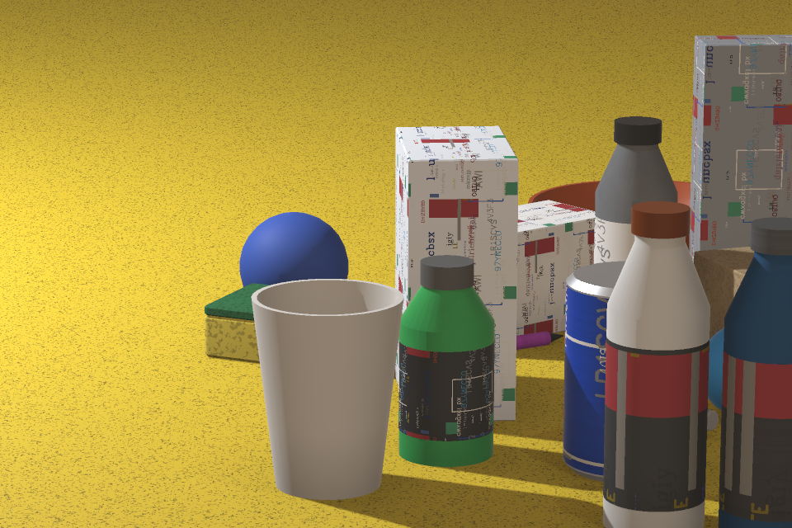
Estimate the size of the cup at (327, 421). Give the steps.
Physical span ≈ 12.5 cm
Edge pixels: (327, 279), (327, 499)
Apparent span = 499 - 279 = 220 px
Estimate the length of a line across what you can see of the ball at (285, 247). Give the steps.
Physical span ≈ 6.7 cm
Edge pixels: (241, 251), (343, 243)
Apparent span = √((343 - 241)² + (251 - 243)²) = 102 px
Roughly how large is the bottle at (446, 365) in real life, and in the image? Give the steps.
Physical span ≈ 11.8 cm
Edge pixels: (446, 255), (446, 466)
Apparent span = 466 - 255 = 211 px
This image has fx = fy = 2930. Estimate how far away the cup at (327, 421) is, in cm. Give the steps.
Distance from the camera = focal length · physical span / apparent span = 2930 · 12.5 / 220 = 166.5 cm
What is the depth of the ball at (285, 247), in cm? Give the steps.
Distance from the camera = focal length · physical span / apparent span = 2930 · 6.7 / 102 = 192.5 cm
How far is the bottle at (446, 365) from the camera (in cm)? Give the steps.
Distance from the camera = focal length · physical span / apparent span = 2930 · 11.8 / 211 = 163.9 cm
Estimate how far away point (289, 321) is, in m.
1.543
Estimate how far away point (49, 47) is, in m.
3.031
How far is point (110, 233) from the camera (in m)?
2.197
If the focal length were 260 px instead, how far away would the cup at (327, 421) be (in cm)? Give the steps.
Distance from the camera = focal length · physical span / apparent span = 260 · 12.5 / 220 = 14.8 cm
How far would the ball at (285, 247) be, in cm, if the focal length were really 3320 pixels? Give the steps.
Distance from the camera = focal length · physical span / apparent span = 3320 · 6.7 / 102 = 218.1 cm
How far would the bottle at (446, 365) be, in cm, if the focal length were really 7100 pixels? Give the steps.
Distance from the camera = focal length · physical span / apparent span = 7100 · 11.8 / 211 = 397.1 cm
